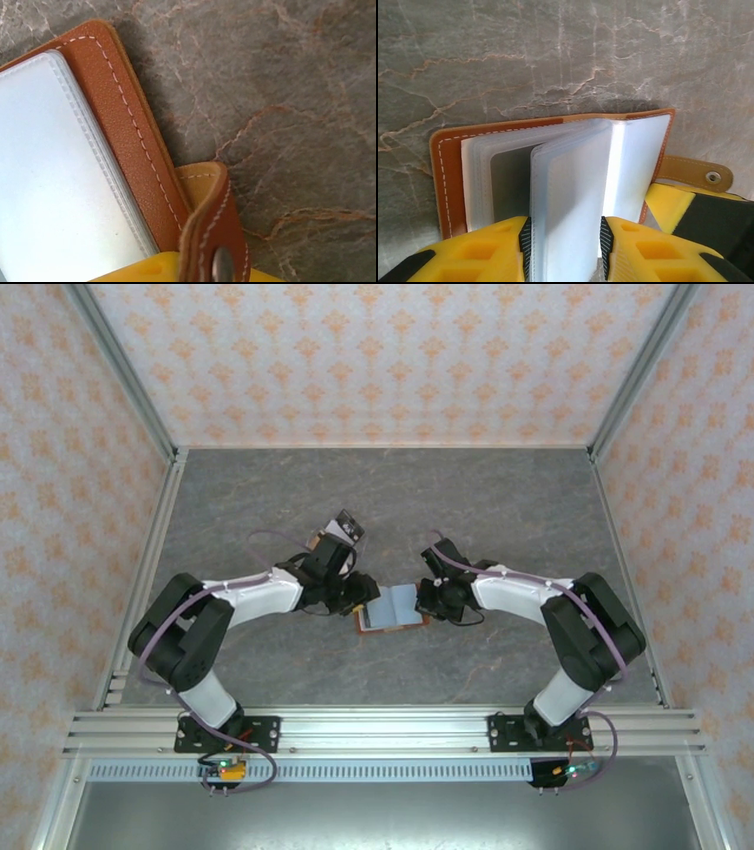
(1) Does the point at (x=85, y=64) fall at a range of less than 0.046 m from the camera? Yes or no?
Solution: No
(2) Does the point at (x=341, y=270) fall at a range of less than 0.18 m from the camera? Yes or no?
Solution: Yes
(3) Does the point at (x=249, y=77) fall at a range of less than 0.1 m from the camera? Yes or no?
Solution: Yes
